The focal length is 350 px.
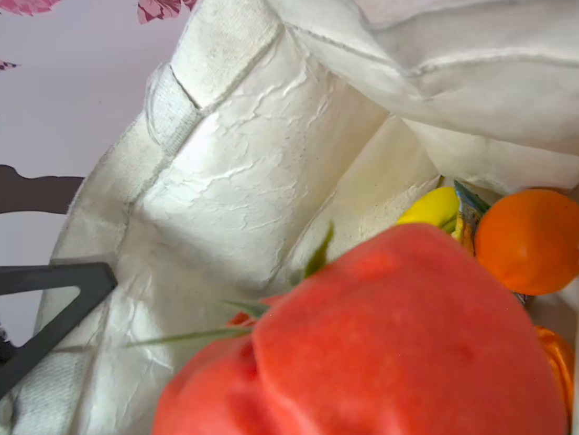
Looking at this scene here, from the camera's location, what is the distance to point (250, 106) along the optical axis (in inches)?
7.40

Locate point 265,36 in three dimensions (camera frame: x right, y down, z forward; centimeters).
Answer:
(-0.9, -7.3, 16.1)

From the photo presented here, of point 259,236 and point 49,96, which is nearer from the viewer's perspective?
point 259,236

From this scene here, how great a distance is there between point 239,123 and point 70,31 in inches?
16.52

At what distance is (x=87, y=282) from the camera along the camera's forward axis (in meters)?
0.21

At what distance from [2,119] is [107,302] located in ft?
1.25

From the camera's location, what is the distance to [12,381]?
19.6 cm

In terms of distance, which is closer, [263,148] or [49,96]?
[263,148]

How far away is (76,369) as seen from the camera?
0.681 feet

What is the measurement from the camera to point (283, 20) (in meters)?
0.16

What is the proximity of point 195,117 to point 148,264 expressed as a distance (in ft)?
0.31

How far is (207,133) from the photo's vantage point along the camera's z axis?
19.7 centimetres

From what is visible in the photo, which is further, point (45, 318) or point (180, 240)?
point (180, 240)

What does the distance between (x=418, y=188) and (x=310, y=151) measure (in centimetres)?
14.8

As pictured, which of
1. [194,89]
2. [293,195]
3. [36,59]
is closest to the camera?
[194,89]

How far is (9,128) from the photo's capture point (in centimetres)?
49.5

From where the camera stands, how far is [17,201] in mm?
523

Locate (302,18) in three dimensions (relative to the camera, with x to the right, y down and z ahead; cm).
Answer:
(0.7, -7.4, 14.5)

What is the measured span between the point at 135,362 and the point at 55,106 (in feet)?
1.36

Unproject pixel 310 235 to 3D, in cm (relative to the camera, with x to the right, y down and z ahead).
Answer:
(2.0, 1.4, 29.4)

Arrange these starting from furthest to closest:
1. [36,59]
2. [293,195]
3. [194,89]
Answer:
[36,59], [293,195], [194,89]

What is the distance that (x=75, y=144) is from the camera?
1.775ft

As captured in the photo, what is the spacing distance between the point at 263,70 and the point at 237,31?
19 millimetres
